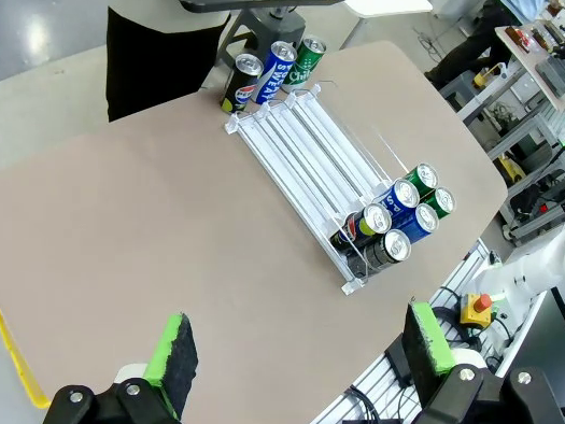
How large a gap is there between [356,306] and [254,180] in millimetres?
286

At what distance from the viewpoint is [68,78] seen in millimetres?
1572

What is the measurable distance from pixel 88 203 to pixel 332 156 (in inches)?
18.46

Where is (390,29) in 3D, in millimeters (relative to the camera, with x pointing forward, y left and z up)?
(2838, -879, 1469)

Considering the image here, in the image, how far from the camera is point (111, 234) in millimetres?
547

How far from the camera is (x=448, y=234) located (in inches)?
32.84

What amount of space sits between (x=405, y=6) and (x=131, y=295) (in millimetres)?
1378

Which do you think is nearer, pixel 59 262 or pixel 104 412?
pixel 104 412

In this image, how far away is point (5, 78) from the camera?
4.718 feet

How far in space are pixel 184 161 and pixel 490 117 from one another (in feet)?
9.539

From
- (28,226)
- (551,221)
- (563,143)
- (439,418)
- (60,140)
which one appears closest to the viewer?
(439,418)

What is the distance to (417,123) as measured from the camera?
37.70 inches

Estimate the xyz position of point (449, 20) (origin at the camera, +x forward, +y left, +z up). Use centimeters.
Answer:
(350.4, -176.9, 199.7)

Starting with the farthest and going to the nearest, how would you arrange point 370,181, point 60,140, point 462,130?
point 60,140 → point 462,130 → point 370,181

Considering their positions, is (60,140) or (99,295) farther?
(60,140)

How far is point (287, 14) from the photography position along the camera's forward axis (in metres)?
1.719

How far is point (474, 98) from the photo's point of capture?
6.774 feet

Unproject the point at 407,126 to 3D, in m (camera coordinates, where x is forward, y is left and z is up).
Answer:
(0.934, -0.315, 0.215)

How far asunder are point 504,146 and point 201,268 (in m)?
2.161

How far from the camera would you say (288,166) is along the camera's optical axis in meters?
0.721

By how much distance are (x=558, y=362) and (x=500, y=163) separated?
68.12 inches

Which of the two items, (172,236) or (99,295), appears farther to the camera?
(172,236)

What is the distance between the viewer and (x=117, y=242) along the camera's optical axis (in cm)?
54.7
